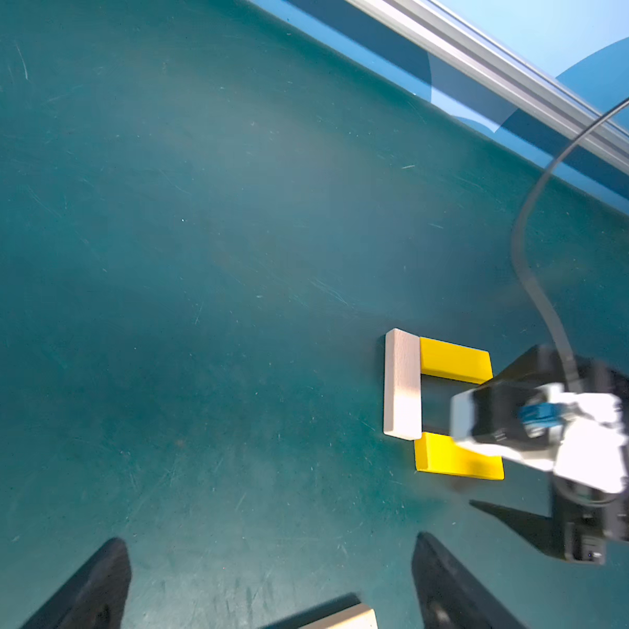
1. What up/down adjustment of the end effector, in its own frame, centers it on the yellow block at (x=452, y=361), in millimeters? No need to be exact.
down 82 mm
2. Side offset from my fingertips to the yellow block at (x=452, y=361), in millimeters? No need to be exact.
right 162 mm
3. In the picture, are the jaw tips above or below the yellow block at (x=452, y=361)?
below
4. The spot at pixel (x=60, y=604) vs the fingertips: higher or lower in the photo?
lower
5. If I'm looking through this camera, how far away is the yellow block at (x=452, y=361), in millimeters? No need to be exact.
316 mm
